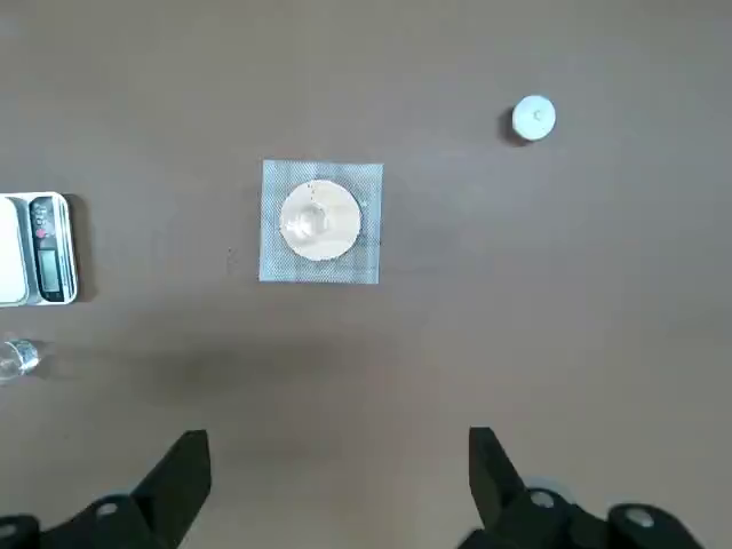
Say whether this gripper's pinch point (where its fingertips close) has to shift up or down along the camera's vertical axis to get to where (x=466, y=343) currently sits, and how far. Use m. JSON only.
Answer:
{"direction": "down", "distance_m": 0.037}

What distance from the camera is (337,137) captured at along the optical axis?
576mm

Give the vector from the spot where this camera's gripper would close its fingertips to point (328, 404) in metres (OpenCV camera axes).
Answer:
(-0.045, 0.123, 0.459)

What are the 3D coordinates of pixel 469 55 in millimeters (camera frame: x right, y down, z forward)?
(130, -281, 560)

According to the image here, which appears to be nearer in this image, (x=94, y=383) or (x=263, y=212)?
(x=263, y=212)

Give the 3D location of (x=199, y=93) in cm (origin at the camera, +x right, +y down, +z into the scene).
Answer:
(-21.9, -24.0, 57.5)

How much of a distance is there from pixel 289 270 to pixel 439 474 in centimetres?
37.1

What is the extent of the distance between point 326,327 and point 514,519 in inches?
20.42

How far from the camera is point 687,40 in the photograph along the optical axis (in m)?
0.550

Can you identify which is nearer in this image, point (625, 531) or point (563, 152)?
point (625, 531)

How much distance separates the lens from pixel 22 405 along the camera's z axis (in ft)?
2.058

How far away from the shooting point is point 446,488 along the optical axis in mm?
622

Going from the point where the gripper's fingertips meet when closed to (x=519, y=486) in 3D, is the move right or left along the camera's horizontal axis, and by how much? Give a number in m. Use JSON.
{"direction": "right", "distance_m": 0.047}

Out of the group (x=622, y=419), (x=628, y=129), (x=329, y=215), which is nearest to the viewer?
(x=329, y=215)

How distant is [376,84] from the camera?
567 millimetres

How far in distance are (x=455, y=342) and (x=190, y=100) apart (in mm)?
476

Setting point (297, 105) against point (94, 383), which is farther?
point (94, 383)

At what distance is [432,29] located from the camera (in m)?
0.558

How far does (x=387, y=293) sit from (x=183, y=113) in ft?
1.175

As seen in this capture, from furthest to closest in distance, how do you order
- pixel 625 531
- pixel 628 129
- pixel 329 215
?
1. pixel 628 129
2. pixel 329 215
3. pixel 625 531

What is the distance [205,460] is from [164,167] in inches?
21.32

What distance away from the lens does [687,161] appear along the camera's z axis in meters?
0.566

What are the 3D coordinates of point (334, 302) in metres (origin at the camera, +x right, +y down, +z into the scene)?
(-0.044, 0.035, 0.600)

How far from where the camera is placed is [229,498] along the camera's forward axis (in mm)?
633

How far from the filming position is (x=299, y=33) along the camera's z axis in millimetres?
564

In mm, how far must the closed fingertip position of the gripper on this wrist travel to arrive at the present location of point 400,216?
452

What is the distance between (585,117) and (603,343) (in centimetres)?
29.9
